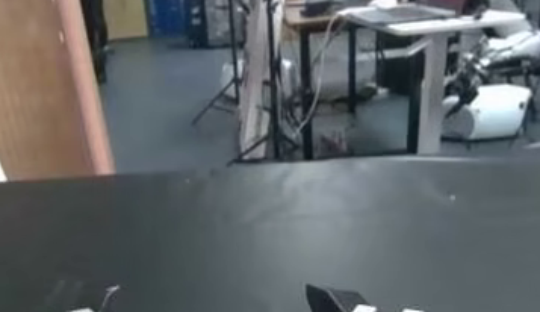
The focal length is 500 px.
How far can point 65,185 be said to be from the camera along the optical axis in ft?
1.942

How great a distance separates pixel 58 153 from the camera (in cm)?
195.7

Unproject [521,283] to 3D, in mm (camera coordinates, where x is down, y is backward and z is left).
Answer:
(95, -393, -182)

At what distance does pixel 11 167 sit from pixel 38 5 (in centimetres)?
63.8

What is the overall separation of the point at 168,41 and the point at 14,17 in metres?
5.193

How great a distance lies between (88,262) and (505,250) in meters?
0.356

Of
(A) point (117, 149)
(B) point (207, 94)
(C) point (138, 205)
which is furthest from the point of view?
(B) point (207, 94)

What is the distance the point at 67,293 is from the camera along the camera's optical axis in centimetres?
39.4

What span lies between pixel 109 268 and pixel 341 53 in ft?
12.679

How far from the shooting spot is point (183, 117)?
3692mm

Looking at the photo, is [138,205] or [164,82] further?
[164,82]

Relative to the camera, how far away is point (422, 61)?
237.0cm

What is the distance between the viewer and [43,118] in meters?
1.886

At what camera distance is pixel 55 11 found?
180.5 centimetres

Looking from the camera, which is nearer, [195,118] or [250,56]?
[250,56]

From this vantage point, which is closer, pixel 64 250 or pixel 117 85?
pixel 64 250

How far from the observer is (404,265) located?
1.371 feet

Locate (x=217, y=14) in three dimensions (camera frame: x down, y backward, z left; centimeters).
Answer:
(-169.0, -602.4, 65.5)

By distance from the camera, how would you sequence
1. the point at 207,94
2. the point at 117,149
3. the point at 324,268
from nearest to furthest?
the point at 324,268 → the point at 117,149 → the point at 207,94

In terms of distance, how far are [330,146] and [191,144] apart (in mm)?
876

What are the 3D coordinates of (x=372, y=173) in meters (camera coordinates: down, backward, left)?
(0.020, -0.581, -0.112)

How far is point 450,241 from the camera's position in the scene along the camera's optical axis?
1.474 ft

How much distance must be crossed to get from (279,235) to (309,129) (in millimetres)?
1876
